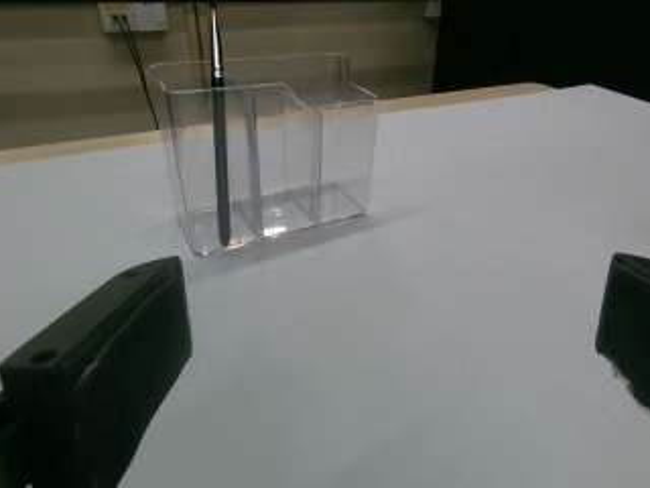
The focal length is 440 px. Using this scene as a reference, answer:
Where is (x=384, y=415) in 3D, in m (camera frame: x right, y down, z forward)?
(0.026, 0.074, 0.189)

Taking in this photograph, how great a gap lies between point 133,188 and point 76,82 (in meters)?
1.146

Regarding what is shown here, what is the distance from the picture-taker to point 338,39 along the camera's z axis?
1607 mm

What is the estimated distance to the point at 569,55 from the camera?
1199 millimetres

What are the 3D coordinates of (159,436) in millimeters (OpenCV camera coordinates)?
(-66, 77, 181)

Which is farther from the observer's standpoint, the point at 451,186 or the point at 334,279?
the point at 451,186

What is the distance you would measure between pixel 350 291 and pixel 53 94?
134.2 cm

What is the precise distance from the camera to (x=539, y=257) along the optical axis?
28.7 cm

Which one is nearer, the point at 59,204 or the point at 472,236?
the point at 472,236

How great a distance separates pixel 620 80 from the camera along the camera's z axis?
3.515 ft

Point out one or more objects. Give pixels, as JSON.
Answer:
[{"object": "clear organizer", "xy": [269, 153]}]

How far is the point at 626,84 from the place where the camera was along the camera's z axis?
1.058m

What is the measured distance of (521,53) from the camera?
1370mm

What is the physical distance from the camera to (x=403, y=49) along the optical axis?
5.758 ft

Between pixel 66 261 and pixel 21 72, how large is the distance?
1224mm

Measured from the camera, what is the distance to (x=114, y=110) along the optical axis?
1355 millimetres

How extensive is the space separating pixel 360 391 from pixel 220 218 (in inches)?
5.20

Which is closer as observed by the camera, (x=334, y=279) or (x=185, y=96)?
(x=185, y=96)
